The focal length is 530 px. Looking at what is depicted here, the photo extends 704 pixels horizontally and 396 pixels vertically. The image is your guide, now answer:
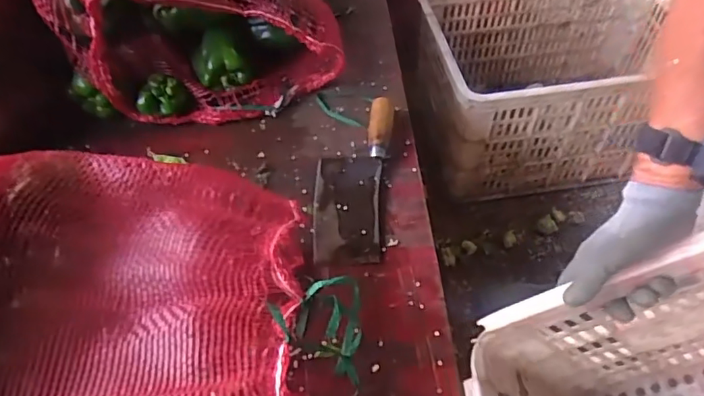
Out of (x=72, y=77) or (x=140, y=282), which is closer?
(x=140, y=282)

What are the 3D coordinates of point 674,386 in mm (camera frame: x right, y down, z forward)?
(413, 242, 677)

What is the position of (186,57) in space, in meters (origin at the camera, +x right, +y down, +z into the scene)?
(-0.269, -0.228, 0.855)

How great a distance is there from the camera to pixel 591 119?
3.451 ft

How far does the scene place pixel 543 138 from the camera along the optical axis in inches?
41.99

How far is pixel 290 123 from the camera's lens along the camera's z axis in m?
0.801

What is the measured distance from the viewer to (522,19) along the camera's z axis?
4.174 feet

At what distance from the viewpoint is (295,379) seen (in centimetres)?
53.4

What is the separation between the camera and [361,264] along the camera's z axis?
2.069 ft

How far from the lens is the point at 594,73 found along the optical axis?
4.668 feet

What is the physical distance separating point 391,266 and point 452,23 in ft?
2.671

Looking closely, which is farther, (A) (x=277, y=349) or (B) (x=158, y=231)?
(B) (x=158, y=231)

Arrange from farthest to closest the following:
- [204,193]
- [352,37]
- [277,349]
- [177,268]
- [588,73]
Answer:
[588,73]
[352,37]
[204,193]
[177,268]
[277,349]

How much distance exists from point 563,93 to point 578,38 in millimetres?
480

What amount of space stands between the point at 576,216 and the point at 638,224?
2.437 ft

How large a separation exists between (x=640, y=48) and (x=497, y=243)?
2.210 feet

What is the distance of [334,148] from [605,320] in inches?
16.23

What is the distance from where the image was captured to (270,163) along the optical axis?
0.755 metres

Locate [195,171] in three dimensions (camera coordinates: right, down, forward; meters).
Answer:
(-0.169, -0.029, 0.573)

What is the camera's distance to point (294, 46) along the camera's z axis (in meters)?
0.912

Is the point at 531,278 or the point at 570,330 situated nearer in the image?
the point at 570,330

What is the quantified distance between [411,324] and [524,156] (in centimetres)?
63.1

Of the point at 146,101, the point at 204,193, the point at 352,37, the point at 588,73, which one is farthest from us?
the point at 588,73
